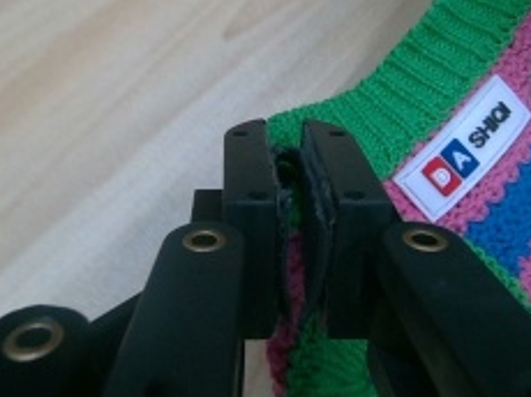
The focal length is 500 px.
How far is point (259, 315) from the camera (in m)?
0.086
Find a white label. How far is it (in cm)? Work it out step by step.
Position in the image: (446, 169)
Opposite edges: (444, 128), (485, 169)
Apparent span = sqrt((485 - 444)^2 + (169 - 128)^2) = 58 px
Physical span ≈ 1.3 cm
Depth = focal length * physical span / apparent span = 500 * 1.3 / 58 = 11.2 cm
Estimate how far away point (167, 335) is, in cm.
5.8
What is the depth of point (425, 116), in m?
0.113
